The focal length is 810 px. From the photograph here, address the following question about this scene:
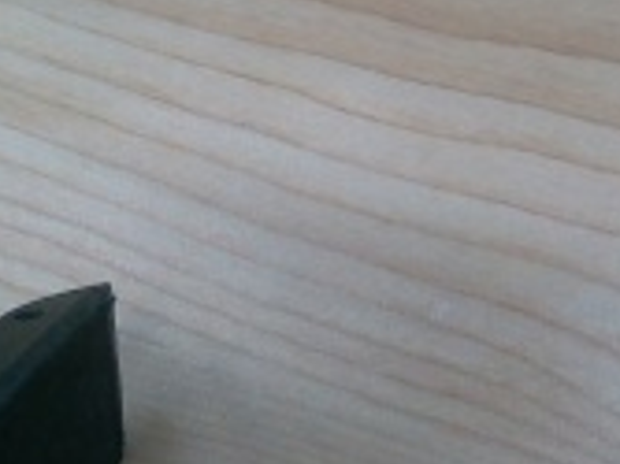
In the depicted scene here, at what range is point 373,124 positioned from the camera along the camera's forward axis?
0.426 ft

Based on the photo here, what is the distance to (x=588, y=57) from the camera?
0.134m

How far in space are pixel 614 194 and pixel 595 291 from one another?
1.7 centimetres

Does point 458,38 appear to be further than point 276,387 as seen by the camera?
Yes

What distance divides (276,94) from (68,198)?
37mm

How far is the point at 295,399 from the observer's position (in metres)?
0.106

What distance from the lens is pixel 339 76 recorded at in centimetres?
13.5

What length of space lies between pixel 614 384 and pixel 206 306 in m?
0.057

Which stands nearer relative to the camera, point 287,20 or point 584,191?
point 584,191

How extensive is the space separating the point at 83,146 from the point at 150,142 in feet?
0.035

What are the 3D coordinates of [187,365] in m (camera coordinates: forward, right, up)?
(0.110, -0.017, -0.018)

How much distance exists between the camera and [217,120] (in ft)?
0.433

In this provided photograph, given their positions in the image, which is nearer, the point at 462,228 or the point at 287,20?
the point at 462,228

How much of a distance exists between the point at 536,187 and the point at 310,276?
37mm

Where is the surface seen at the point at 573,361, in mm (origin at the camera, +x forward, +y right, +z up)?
(107, 36, -18)

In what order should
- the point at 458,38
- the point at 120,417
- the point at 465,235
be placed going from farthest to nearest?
the point at 458,38 → the point at 465,235 → the point at 120,417

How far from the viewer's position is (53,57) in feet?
0.464

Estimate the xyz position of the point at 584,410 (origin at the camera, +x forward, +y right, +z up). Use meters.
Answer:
(0.103, 0.036, -0.023)

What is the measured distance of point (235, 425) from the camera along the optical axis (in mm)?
105

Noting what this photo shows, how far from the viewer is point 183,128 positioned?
0.431 ft

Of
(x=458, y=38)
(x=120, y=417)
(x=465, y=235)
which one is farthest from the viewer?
(x=458, y=38)

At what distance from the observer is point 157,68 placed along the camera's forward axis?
0.454 feet

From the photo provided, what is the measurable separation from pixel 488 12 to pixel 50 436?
103 millimetres
